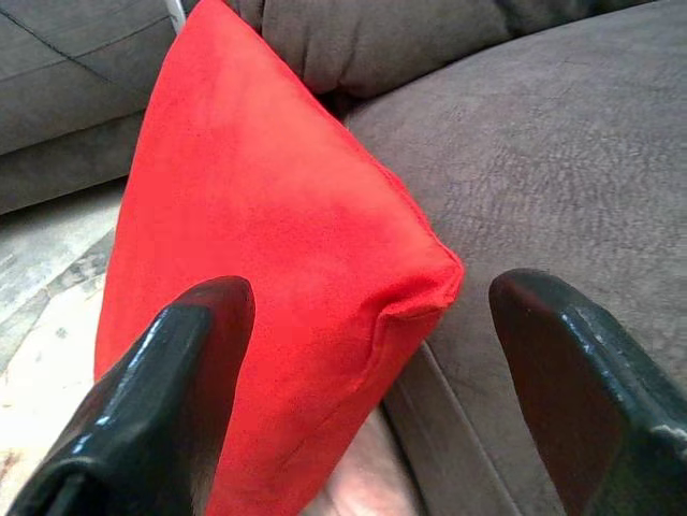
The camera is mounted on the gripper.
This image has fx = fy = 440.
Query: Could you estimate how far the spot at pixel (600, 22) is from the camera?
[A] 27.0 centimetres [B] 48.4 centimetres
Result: A
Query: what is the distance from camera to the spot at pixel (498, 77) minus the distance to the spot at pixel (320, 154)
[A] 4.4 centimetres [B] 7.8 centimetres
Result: B
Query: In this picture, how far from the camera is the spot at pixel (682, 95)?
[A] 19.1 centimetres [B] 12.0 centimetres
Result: A
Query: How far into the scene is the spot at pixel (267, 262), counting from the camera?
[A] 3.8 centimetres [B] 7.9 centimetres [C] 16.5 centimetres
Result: C
